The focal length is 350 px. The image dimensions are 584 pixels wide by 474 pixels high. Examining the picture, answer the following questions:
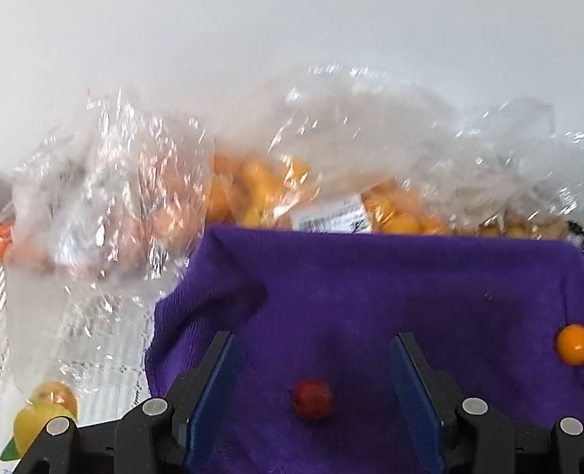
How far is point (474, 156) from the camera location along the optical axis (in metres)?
0.26

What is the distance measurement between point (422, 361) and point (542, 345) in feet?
0.67

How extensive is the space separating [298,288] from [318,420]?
0.09m

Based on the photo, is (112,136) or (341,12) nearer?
(112,136)

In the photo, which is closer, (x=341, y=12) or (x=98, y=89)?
(x=341, y=12)

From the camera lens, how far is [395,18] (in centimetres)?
24.2

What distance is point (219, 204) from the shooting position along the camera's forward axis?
9.60 inches

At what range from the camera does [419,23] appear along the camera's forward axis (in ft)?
0.80

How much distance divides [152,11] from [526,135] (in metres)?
0.34

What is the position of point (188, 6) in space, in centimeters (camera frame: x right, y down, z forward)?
(-8.9, -19.2, 23.0)

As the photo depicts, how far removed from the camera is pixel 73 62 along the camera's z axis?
0.25 m

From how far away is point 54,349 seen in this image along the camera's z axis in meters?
0.19

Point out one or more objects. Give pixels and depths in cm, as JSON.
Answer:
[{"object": "small red fruit", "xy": [313, 398], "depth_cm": 16.8}, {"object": "orange fruit", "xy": [575, 344], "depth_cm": 18.4}, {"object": "purple cloth", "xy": [376, 305], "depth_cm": 23.4}]

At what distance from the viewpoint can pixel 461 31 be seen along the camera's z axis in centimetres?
24.4

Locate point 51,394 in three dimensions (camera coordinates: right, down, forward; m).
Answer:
(-0.162, 0.101, 0.170)

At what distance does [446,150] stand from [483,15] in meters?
0.14

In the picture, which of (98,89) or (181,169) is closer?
(181,169)

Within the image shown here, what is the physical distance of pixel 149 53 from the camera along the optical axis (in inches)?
10.04
